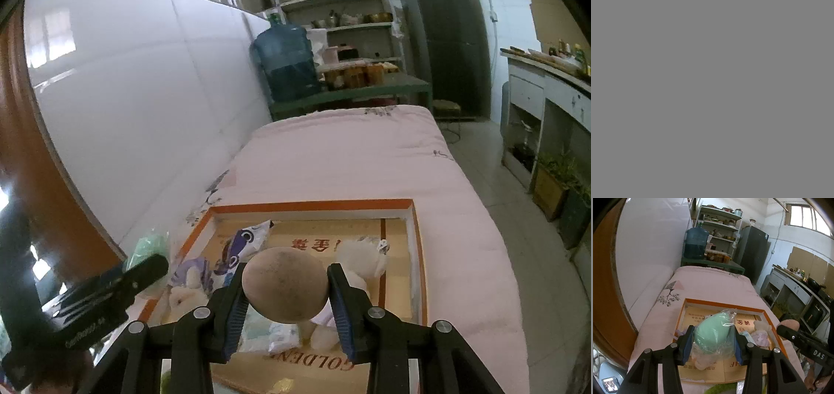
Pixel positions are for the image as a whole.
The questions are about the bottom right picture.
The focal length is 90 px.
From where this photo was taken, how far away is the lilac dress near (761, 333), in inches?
8.3 in
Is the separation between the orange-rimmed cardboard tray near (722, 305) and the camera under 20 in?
Yes
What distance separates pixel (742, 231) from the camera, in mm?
1706 mm
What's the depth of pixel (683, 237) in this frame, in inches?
27.4 in
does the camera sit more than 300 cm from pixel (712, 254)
No
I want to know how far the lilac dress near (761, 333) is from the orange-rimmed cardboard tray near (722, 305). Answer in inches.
5.8 in
